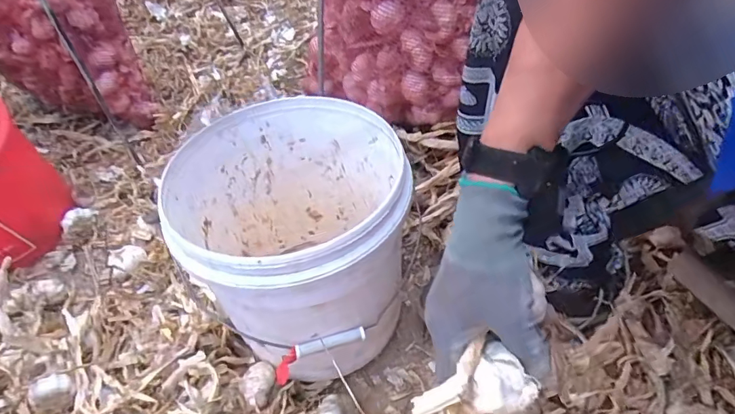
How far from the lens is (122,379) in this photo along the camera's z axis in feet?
2.071

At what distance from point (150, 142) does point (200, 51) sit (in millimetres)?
316

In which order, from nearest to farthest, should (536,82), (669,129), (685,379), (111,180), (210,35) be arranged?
(536,82) < (669,129) < (685,379) < (111,180) < (210,35)

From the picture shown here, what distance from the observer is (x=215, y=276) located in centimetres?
42.9

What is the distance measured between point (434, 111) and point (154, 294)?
50.2 cm

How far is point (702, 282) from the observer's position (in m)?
0.471

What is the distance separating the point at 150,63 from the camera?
3.670 feet

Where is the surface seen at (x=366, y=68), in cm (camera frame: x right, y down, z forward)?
(-0.2, -20.9, 71.3)

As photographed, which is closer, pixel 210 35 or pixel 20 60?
pixel 20 60

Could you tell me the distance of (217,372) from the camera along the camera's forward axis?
58.4 cm

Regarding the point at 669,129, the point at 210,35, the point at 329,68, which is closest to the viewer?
the point at 669,129

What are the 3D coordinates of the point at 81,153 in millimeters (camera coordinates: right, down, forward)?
(-582, -108, 959)

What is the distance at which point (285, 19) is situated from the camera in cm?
125.1

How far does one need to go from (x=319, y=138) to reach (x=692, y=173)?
0.410 metres

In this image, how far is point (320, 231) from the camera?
2.417ft

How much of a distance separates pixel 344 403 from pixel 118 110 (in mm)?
757

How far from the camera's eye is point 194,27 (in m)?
1.190

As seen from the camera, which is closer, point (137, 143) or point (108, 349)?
point (108, 349)

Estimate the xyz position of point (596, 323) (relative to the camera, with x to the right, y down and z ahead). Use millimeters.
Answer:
(294, 149, 605)

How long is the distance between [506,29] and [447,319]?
289 millimetres

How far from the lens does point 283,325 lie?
48.6 centimetres

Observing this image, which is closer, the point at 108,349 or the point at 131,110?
the point at 108,349

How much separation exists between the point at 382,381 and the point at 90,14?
781 mm
